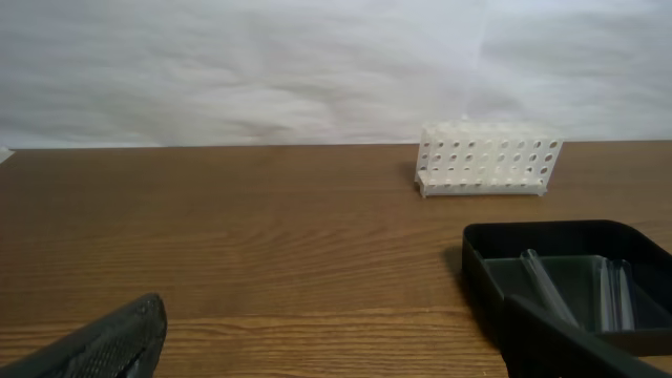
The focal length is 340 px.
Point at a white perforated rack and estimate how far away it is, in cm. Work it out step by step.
Position in the image: (479, 158)
Edge pixels: (418, 159), (557, 159)
Apparent span = 557 - 418 = 139 px
Real span ≈ 18.8 cm
Depth = focal length · real span / apparent span = 340 · 18.8 / 139 = 46.0 cm
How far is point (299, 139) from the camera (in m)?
0.637
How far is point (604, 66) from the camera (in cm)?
59.1
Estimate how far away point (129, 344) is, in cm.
8.3
